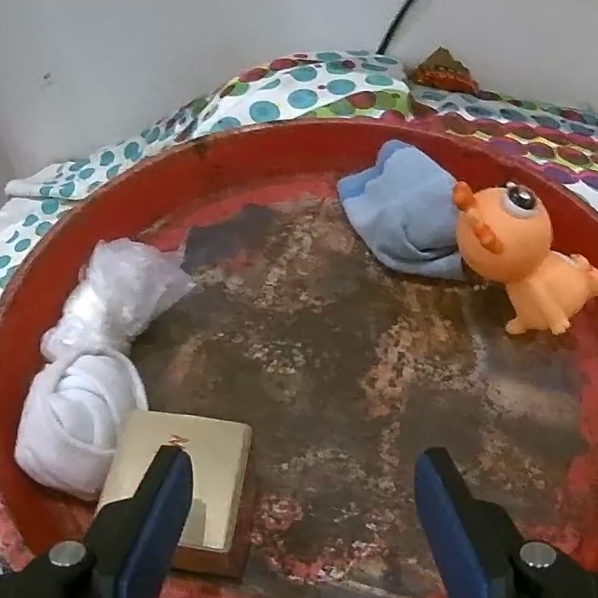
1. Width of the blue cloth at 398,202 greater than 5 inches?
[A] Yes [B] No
[B] No
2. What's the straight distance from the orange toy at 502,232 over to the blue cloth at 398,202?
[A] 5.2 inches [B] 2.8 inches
[B] 2.8 inches
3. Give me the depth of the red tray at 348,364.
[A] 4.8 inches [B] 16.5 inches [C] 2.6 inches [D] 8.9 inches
[D] 8.9 inches
